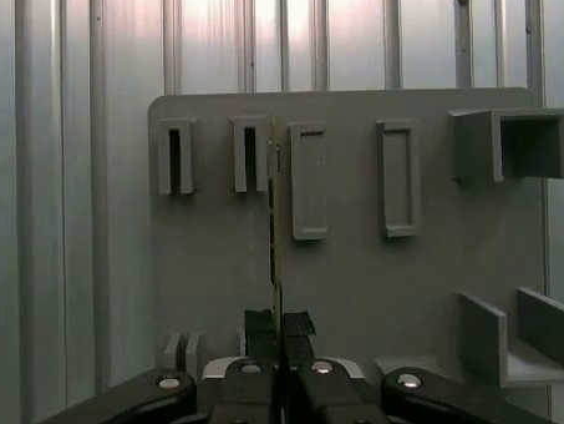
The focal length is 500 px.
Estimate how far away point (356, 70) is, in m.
0.266
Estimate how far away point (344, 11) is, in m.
0.268
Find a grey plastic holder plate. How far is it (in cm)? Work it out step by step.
Pixel: (384, 236)
Edge pixels: (153, 238), (541, 229)
Size in the image = √((541 − 153)² + (238 − 229)²) = 388 px
Physical size ≈ 20.6 cm
Distance from the camera = focal length × physical size / size in the image = 500 × 20.6 / 388 = 26.5 cm
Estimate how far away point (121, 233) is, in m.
0.262
